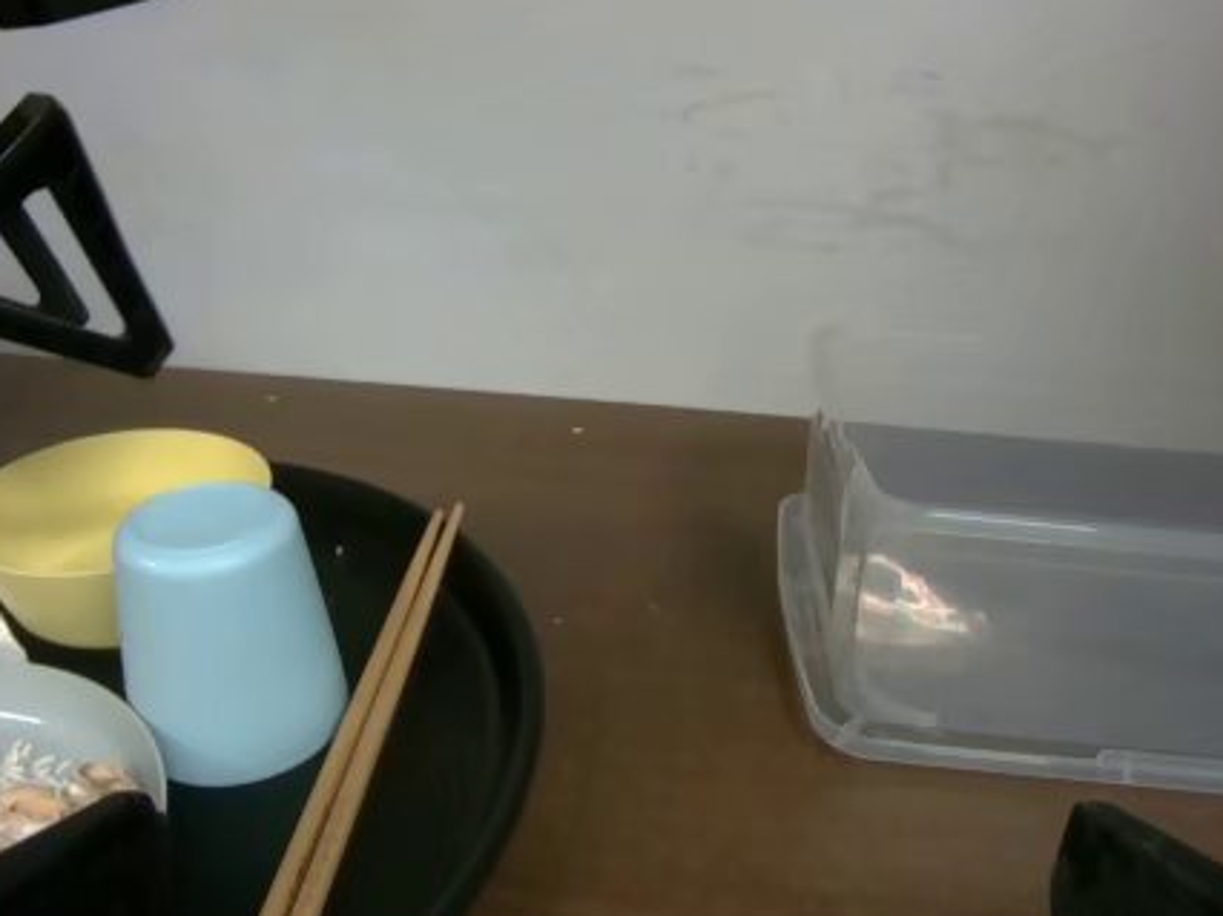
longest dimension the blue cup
It measures roughly 0.101 meters.

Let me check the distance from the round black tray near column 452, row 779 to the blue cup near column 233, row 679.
~0.081 meters

